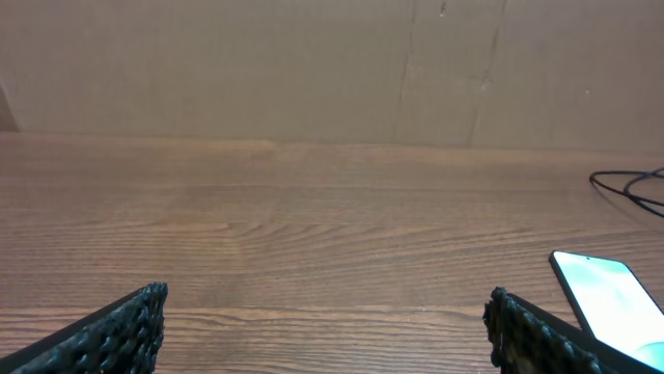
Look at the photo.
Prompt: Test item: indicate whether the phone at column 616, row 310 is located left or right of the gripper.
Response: My answer: right.

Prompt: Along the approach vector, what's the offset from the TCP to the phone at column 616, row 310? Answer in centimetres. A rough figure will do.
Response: Roughly 15 centimetres ahead of the tips.

